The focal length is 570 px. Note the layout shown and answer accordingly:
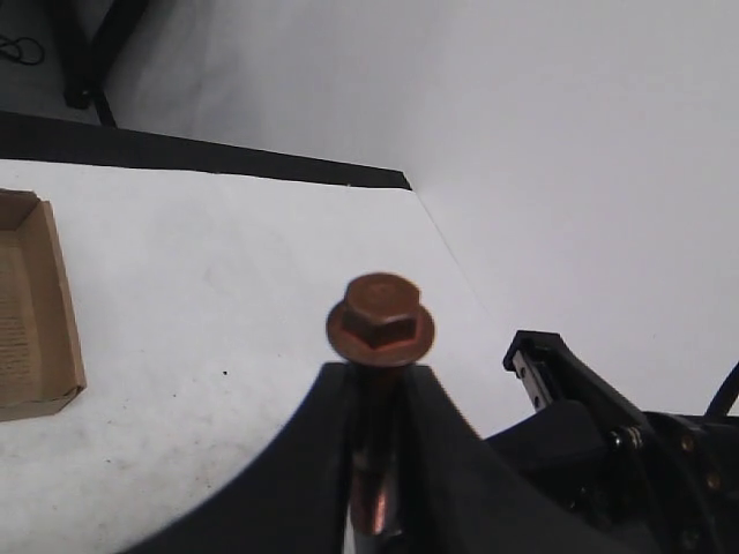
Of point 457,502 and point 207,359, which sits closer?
point 457,502

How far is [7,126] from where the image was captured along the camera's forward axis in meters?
0.48

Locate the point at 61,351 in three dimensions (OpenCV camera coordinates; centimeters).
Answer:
(-20.3, 6.5, 37.8)

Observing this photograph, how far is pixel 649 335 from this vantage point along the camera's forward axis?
2.286 ft

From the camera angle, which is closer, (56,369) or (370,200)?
(56,369)

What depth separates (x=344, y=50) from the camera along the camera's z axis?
972mm

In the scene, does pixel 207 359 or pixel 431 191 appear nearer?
pixel 207 359

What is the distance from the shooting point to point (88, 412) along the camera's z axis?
0.40m

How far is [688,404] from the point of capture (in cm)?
67.9

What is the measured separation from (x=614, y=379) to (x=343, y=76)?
636 millimetres

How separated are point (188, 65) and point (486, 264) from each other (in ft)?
2.77

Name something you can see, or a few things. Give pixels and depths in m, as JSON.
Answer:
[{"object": "copper bolt", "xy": [380, 317], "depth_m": 0.096}]

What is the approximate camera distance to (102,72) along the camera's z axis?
4.964ft

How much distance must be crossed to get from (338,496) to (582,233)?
0.72m

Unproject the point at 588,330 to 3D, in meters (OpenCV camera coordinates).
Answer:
(0.282, 0.101, 0.744)

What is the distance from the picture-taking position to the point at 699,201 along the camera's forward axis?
646 mm

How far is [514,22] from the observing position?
2.513 feet

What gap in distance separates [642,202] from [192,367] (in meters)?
0.54
